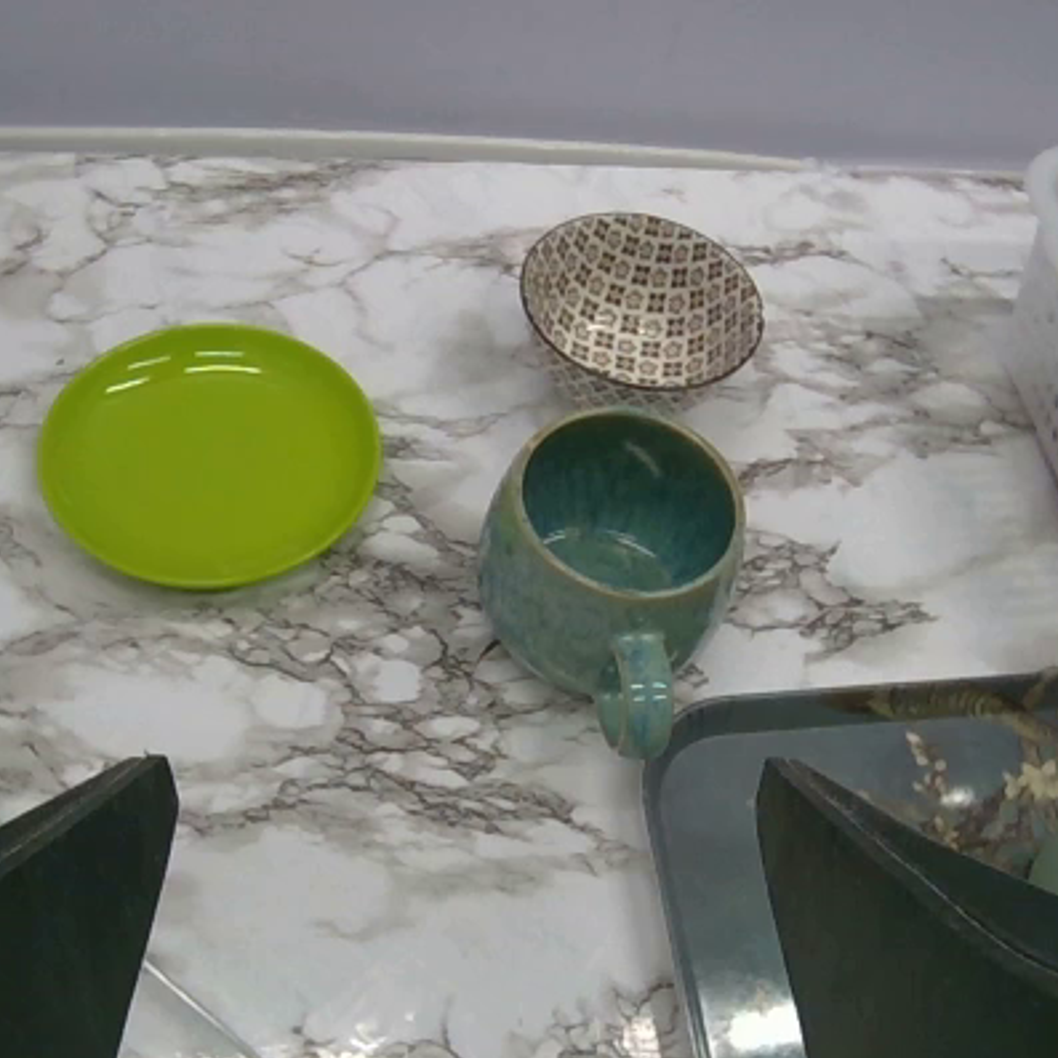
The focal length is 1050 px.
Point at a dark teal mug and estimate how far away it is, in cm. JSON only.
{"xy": [611, 552], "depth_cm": 47.3}
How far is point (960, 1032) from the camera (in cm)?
8.5
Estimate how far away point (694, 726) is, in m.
0.44
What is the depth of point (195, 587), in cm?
44.4
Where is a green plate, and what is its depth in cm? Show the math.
Location: (214, 451)
Edge pixels: (38, 457), (379, 457)
Span in the image = 379 - 38 = 341 px
True span: about 15.0 cm
Distance = focal length * true span / span in the image = 1050 * 15.0 / 341 = 46.2 cm
